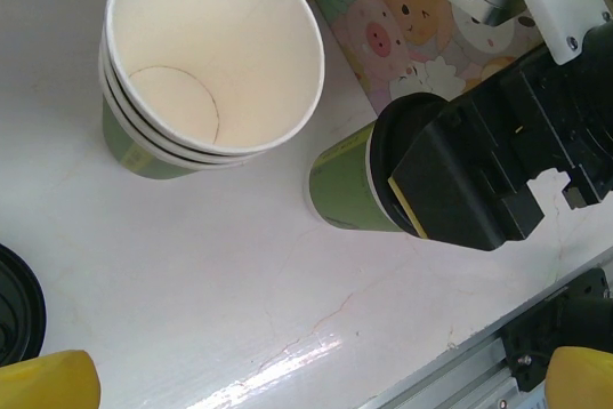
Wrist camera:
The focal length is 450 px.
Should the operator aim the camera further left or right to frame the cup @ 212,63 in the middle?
left
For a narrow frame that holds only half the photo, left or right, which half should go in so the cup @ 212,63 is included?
left
